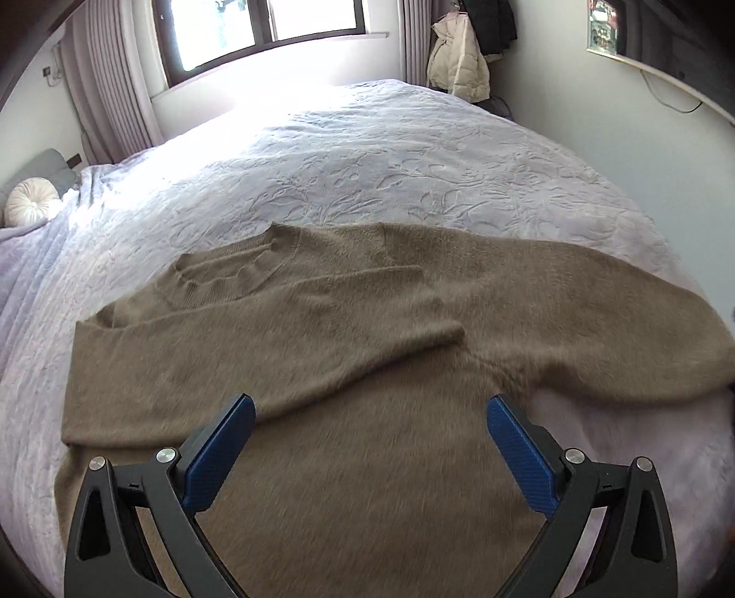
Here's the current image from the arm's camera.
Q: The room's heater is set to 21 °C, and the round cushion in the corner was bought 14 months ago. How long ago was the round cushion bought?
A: 14 months ago
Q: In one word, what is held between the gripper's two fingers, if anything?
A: nothing
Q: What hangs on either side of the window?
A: curtains
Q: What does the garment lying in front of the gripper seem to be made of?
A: soft knitted fabric
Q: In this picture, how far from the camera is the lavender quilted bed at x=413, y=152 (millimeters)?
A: 336mm
